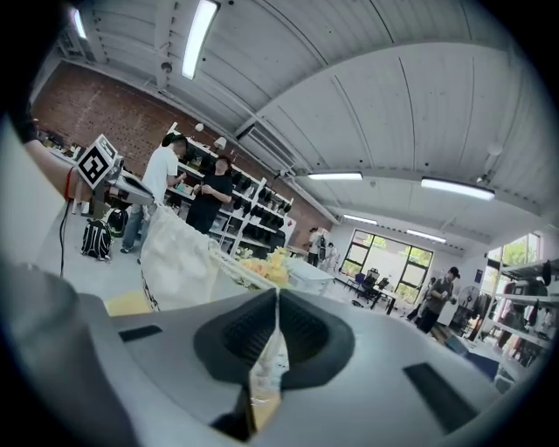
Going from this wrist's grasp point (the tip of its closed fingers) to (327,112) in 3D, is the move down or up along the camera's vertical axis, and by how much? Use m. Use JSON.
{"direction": "up", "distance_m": 1.692}

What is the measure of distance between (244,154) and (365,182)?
2.98 metres

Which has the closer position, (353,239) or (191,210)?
(191,210)

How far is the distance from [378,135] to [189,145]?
304.9 centimetres

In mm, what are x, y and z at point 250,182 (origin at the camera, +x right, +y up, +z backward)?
(-649, 869, -2564)

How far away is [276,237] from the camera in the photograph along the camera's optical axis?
3.24 meters

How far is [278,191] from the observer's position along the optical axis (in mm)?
3861

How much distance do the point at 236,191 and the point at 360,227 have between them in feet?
15.32

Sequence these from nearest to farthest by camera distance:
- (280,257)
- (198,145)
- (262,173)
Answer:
(280,257)
(198,145)
(262,173)

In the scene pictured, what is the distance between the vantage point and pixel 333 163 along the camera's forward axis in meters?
2.68

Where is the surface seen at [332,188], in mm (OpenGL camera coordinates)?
(1543, 1120, -3805)

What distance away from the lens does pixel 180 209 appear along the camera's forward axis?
6.470ft

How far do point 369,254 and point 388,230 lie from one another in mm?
1153

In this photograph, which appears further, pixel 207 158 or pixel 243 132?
pixel 243 132

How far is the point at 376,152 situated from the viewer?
69.15 inches

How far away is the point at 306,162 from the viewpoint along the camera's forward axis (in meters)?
2.97

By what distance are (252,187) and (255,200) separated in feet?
0.96

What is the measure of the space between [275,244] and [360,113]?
2.98m

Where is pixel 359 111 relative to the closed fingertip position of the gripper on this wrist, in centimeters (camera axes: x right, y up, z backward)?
(102.5, 154.7, -114.9)

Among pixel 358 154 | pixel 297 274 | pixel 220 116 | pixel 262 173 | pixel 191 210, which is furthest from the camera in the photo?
pixel 262 173

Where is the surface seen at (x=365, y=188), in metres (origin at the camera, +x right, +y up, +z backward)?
(2.116, 0.926, -2.942)

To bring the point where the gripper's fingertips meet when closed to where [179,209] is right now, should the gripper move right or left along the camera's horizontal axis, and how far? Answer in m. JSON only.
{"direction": "left", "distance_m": 1.794}

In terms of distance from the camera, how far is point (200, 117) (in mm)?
2051

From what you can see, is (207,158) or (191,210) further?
(207,158)

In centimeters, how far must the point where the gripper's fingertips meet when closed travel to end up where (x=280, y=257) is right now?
27.6

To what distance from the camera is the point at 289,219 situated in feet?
12.00

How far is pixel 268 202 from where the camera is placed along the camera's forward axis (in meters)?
3.08
